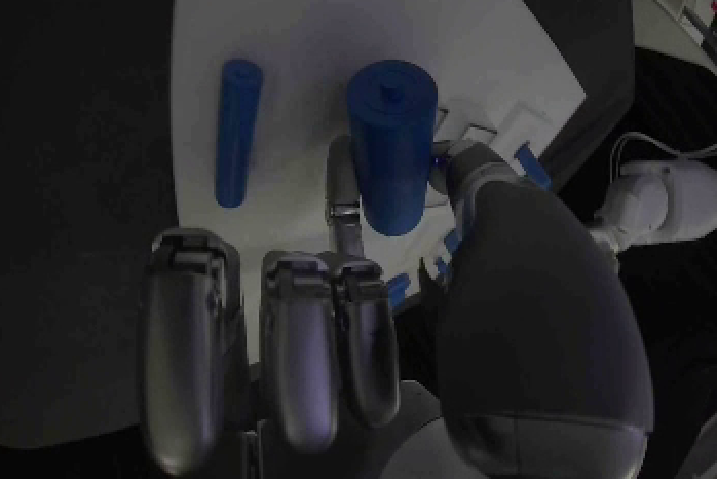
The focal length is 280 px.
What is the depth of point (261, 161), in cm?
11.9
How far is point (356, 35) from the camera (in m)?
0.104
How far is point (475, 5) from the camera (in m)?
0.123
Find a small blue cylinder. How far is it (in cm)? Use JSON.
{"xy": [241, 81], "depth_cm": 7.7}
